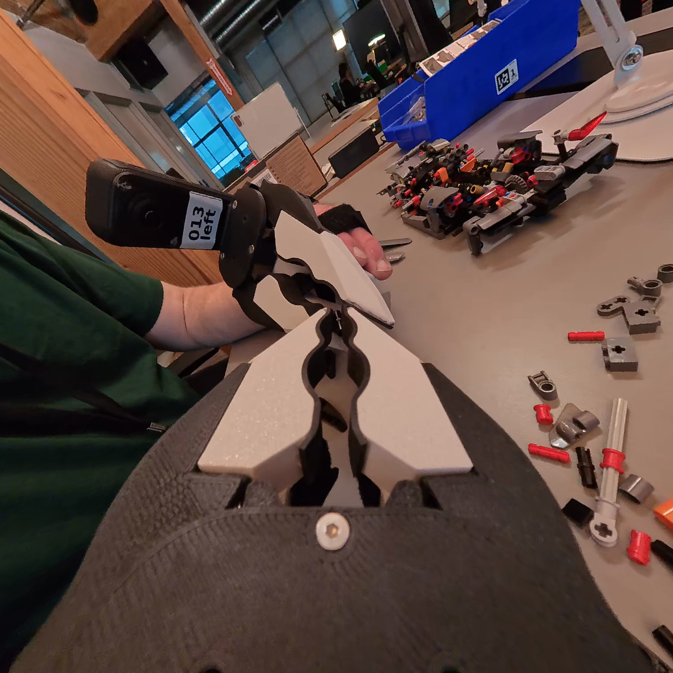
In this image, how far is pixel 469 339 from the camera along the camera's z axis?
0.668 feet

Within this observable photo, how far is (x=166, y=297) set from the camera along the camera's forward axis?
0.417 m

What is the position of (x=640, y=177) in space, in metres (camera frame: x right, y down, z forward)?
(0.233, -0.122, 0.216)

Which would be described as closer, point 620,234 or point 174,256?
point 620,234

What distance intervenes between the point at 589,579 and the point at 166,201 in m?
0.231

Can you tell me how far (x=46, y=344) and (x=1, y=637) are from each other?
0.713ft

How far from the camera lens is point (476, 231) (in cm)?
24.1

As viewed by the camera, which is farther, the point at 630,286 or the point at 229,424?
the point at 630,286

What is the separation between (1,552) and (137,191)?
0.859ft

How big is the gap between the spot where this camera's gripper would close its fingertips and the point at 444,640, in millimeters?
128

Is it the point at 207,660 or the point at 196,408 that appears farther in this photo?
the point at 196,408

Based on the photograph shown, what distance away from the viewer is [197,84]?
4902mm

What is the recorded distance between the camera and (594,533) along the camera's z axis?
0.105m

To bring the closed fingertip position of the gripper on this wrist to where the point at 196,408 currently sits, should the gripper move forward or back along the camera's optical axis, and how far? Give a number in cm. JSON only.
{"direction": "back", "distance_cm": 7.5}

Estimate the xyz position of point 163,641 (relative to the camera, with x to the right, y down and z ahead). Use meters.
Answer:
(-0.023, 0.041, 0.038)

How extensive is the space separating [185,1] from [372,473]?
6610 mm

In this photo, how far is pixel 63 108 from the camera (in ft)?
1.868

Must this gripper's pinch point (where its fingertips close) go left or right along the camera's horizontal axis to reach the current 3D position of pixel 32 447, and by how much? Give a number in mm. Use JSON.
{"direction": "left", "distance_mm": 244}

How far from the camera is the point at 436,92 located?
0.456 metres

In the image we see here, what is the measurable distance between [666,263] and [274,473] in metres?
0.241

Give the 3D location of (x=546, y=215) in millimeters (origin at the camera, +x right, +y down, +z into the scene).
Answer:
(183, -105, 246)

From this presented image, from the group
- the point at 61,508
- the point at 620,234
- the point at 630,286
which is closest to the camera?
the point at 630,286

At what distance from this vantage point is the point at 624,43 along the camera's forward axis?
0.297m

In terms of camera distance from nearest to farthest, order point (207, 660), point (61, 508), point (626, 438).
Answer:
1. point (207, 660)
2. point (626, 438)
3. point (61, 508)

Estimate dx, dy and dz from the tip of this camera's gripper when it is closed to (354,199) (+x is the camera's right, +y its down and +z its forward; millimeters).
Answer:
(38, -271, 438)

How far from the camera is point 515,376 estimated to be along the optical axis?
0.168 metres

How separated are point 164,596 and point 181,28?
5739 millimetres
